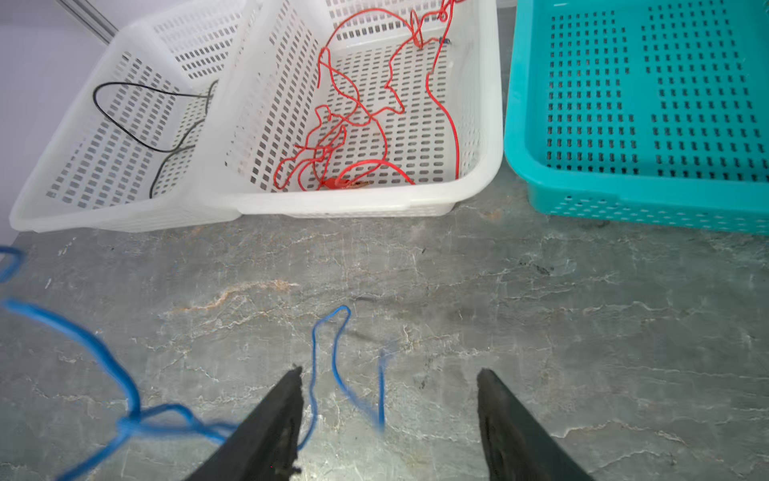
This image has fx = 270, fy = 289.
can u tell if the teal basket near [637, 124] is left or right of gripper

Right

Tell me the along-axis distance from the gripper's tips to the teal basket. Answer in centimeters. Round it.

22cm

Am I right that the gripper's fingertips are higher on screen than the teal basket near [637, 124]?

No

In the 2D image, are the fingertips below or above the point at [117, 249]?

Below

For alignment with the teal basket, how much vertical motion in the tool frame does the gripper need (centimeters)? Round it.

Up by 6cm

